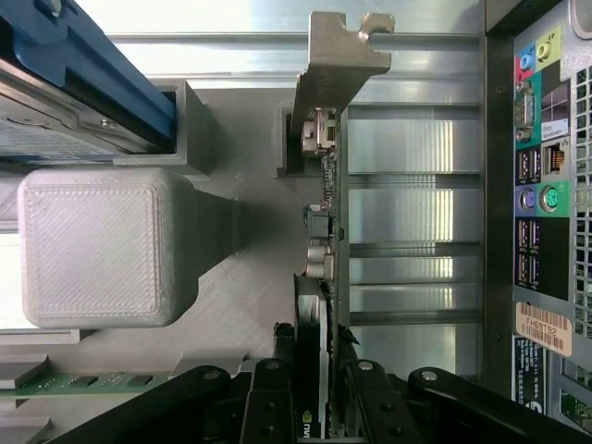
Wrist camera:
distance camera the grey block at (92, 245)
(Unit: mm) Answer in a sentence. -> Relative to the camera, the grey block at (92, 245) sits at a depth of 61 millimetres.
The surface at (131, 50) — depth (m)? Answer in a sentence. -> The surface at (131, 50) has a depth from the camera of 0.205 metres.
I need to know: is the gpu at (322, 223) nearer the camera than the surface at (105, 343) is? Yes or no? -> Yes
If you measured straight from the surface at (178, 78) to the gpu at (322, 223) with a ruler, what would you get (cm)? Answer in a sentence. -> The distance of the surface at (178, 78) from the gpu at (322, 223) is about 13.3 centimetres.
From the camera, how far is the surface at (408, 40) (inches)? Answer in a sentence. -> The z-distance from the camera to the surface at (408, 40) is 8.2 inches.
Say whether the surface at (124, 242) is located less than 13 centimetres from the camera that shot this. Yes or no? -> Yes
